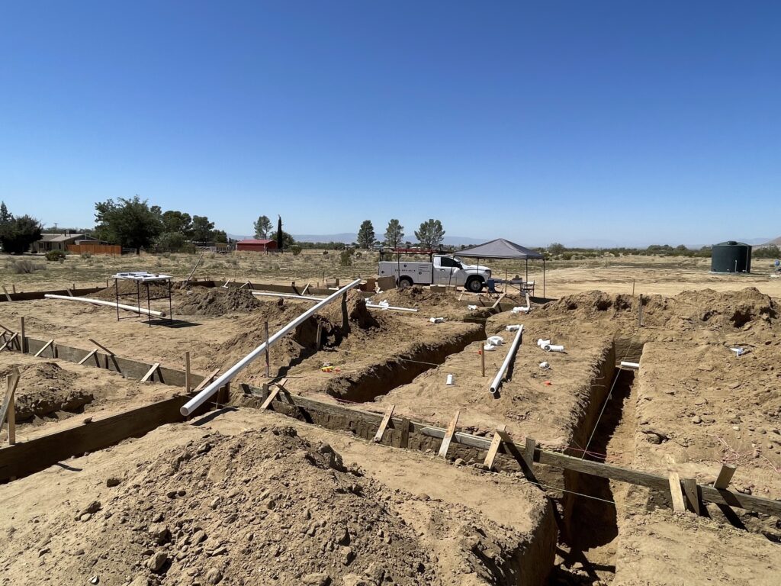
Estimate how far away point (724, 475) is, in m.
5.023
